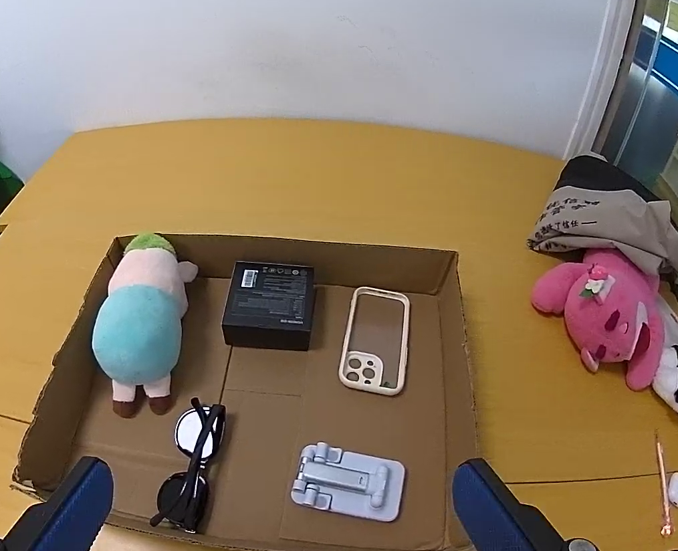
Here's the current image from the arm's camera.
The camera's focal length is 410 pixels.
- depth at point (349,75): 806 millimetres
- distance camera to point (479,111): 847 millimetres
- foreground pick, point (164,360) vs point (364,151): point (164,360)
